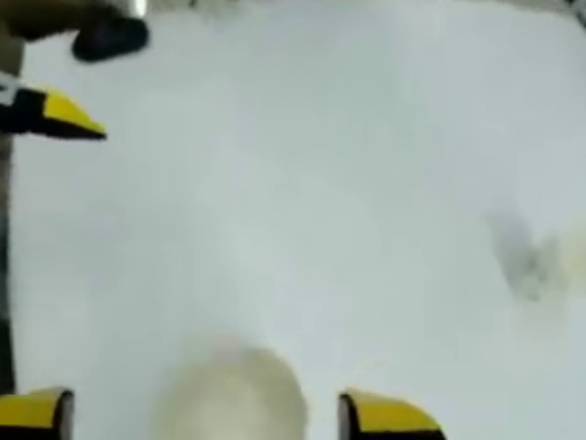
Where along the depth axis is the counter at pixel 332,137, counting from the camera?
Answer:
402 millimetres
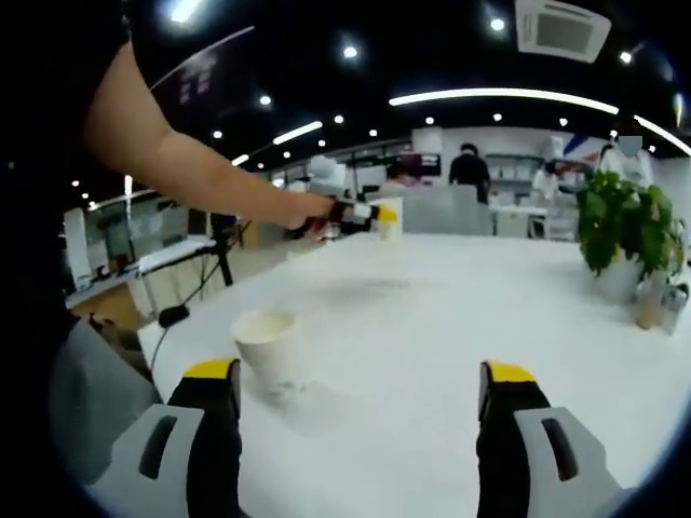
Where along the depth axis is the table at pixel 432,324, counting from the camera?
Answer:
375 millimetres
